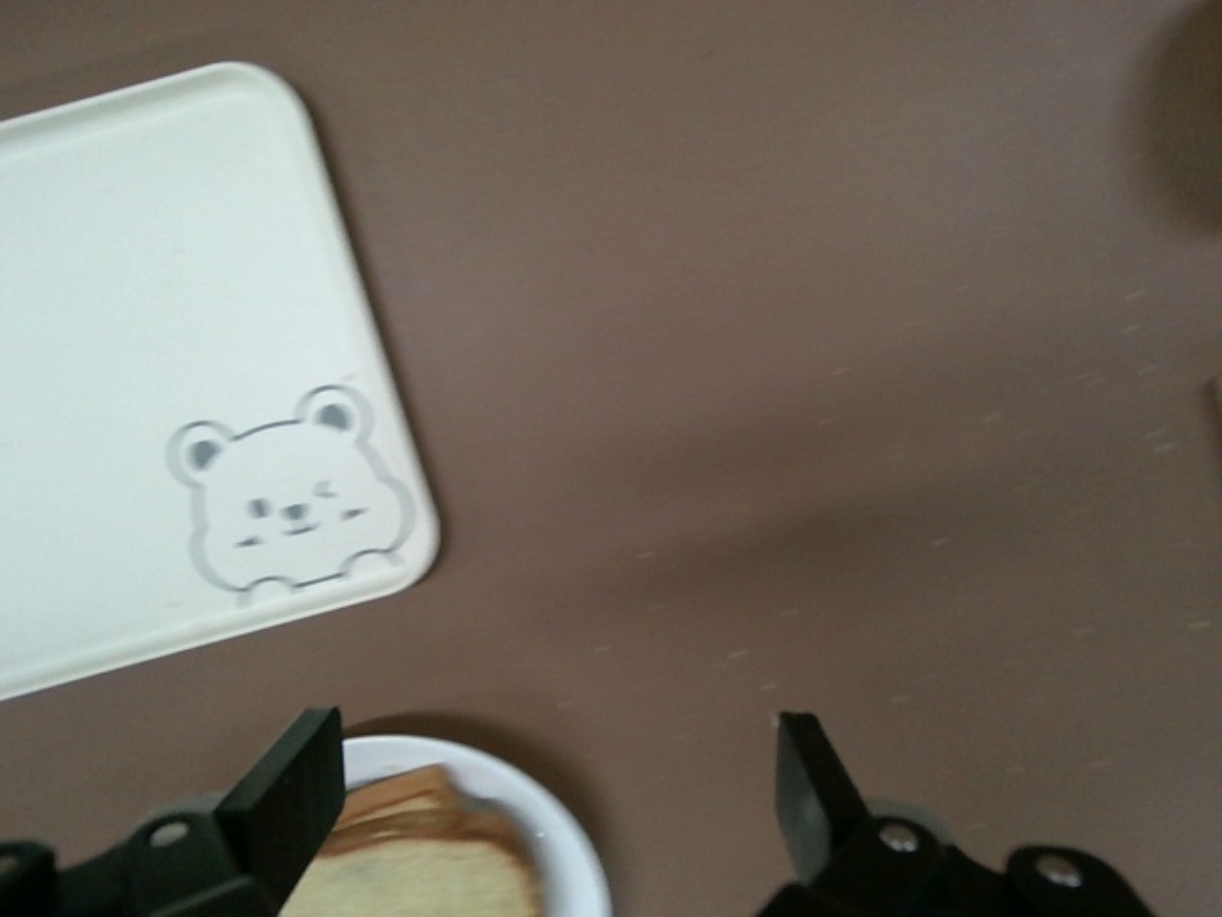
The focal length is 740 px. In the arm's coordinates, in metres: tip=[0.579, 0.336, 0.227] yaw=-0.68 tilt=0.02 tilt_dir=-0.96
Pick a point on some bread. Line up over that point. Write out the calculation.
Bread: pixel (430, 870)
Where the gripper would land: (584, 521)
Error right in the picture ≈ -0.078 m
Error up in the picture ≈ -0.161 m
Picture right, in the arm's axes = (cos(yaw), sin(yaw)) = (cos(-0.68), sin(-0.68)) = (0.778, -0.629)
Picture up, in the arm's axes = (-sin(yaw), cos(yaw)) = (0.629, 0.778)
Move = error right * picture right + error up * picture up = -0.078 * (0.778, -0.629) + (-0.161) * (0.629, 0.778) = (-0.162, -0.076) m
Goal = tip + move = (0.579, 0.336) + (-0.162, -0.076) = (0.417, 0.260) m
Length of the move = sqrt((-0.162)^2 + (-0.076)^2) = 0.179 m
Lined up already (within 0.02 m)? 0.179 >= 0.02, so no
